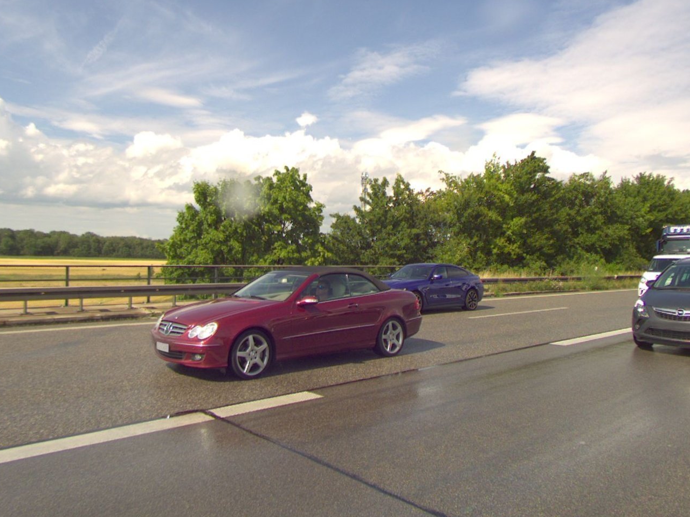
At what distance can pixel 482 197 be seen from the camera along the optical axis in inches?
1376

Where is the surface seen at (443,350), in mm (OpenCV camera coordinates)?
(1608, 1461, 8965)

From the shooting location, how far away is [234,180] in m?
25.6

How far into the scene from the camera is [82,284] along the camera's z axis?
1418 centimetres

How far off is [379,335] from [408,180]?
32.3 meters

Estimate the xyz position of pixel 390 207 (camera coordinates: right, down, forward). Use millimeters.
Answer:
(2734, -3022, 33159)

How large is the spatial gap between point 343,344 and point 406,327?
1.38 meters

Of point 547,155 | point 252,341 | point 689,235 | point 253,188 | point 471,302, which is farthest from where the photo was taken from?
point 547,155

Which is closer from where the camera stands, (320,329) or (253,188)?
(320,329)

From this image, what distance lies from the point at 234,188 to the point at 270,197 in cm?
180

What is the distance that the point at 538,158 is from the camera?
37.9 meters

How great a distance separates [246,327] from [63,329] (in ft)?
20.0

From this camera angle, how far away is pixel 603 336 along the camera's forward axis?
445 inches

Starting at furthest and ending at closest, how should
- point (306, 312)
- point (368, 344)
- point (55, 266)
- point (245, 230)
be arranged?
point (245, 230) > point (55, 266) > point (368, 344) > point (306, 312)

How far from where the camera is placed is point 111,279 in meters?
14.7

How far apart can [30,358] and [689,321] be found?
1026 centimetres

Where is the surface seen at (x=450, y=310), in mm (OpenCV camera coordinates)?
(3179, 1507, 16540)

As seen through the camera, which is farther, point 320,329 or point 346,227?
point 346,227

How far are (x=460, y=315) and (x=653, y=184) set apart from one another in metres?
47.6

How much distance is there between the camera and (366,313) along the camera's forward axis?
810cm

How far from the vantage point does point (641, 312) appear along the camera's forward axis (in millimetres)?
9689

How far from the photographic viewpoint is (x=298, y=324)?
7.15m

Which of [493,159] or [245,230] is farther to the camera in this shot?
[493,159]
